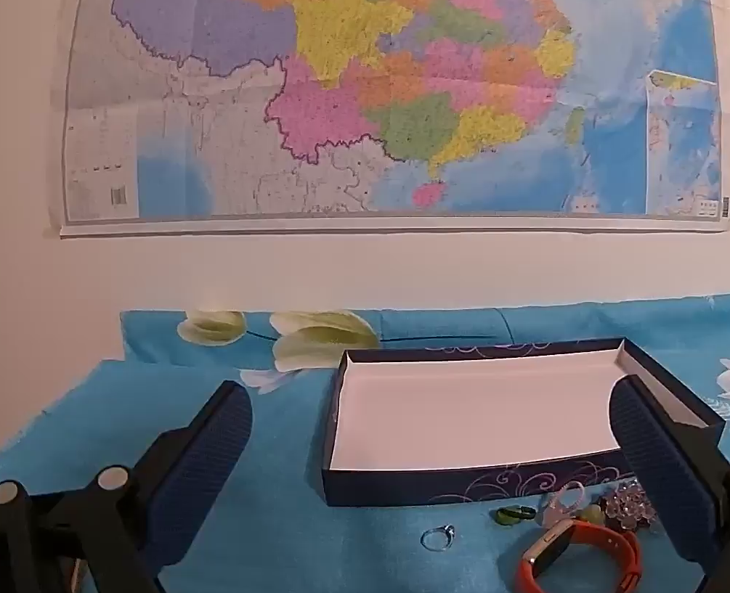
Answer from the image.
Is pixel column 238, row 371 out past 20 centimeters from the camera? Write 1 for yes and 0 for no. 1
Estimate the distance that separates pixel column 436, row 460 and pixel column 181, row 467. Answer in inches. ~10.3 inches
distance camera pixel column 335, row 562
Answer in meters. ~0.222 meters
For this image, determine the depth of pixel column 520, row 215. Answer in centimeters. ~48.0 centimeters
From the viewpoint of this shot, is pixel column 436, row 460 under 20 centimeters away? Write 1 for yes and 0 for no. 0
